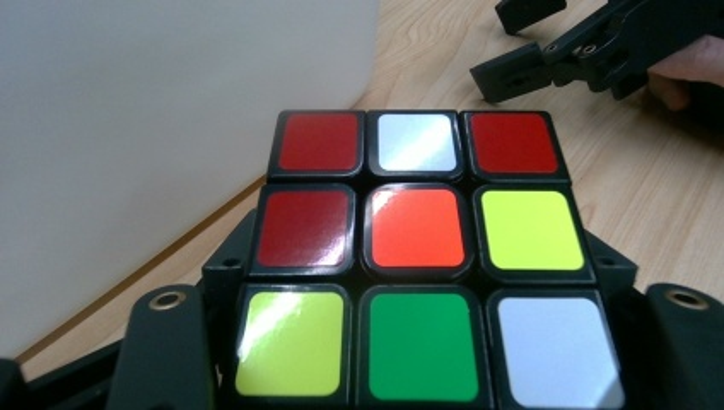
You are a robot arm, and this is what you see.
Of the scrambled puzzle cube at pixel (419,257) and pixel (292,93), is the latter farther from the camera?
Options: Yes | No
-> Yes
